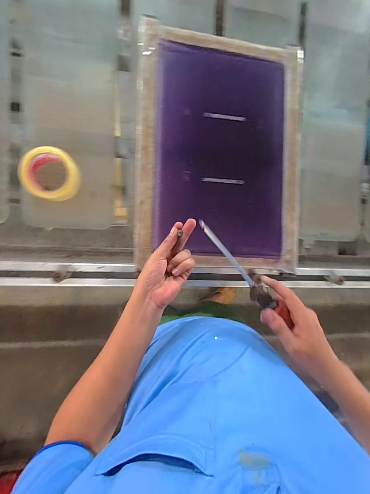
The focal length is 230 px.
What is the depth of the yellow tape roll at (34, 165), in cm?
49.9
